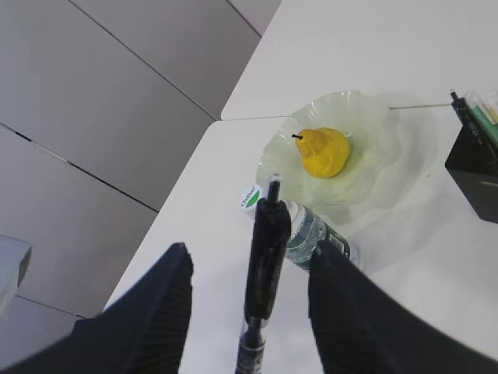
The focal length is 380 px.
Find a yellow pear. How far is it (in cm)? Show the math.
Position in the image: (324, 147)
Opposite edges: (317, 129), (334, 175)
Apparent size = √((334 - 317)² + (175 - 129)²) = 49 px
Physical size ≈ 7.2 cm
Depth = focal length · physical size / apparent size = 380 · 7.2 / 49 = 55.8 cm
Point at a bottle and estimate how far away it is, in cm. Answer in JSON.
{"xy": [310, 229], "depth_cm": 40.1}
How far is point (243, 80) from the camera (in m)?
0.961
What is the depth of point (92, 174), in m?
1.238
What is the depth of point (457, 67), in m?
0.531
